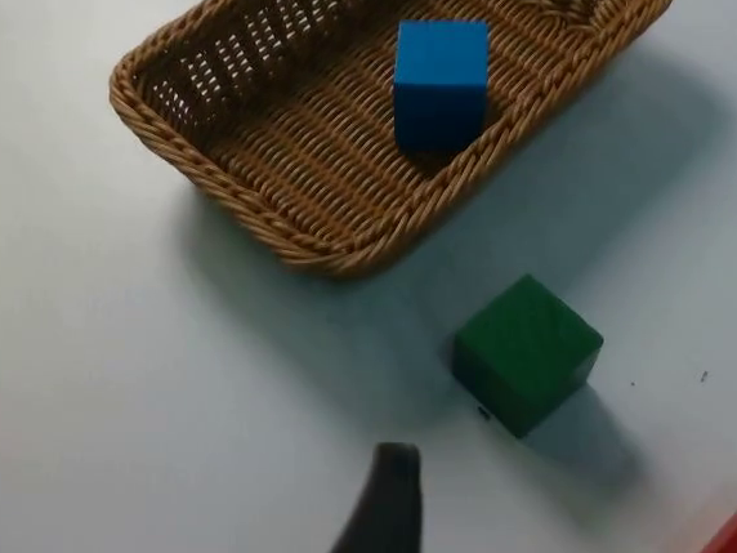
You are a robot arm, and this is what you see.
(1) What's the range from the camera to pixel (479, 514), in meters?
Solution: Its depth is about 0.370m.
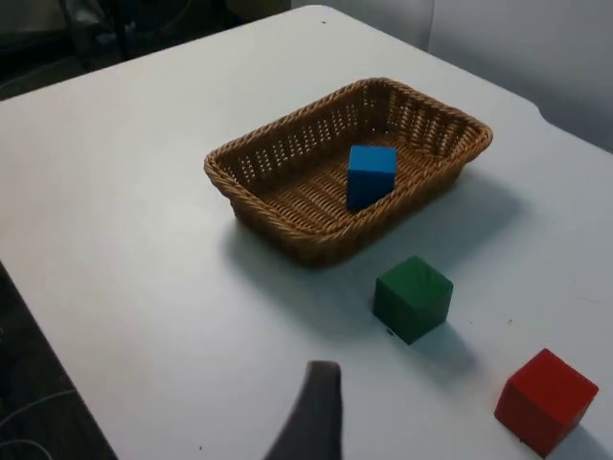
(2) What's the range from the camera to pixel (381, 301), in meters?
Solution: Its depth is about 0.530m.
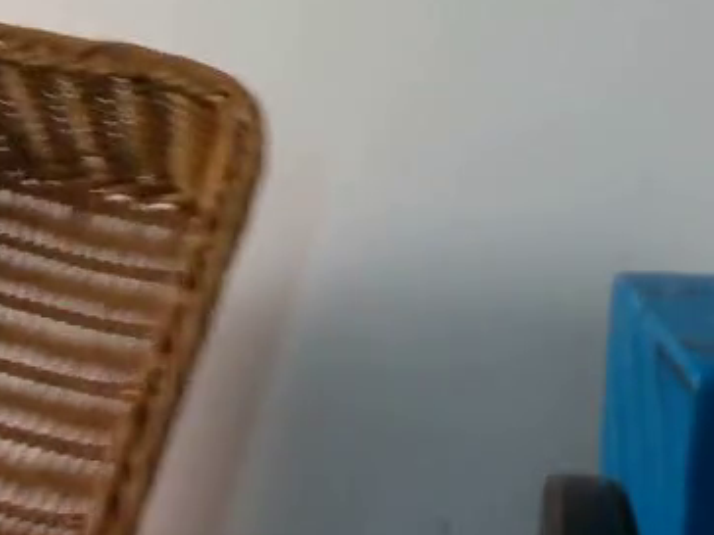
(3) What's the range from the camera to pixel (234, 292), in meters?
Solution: Its depth is about 0.547m.
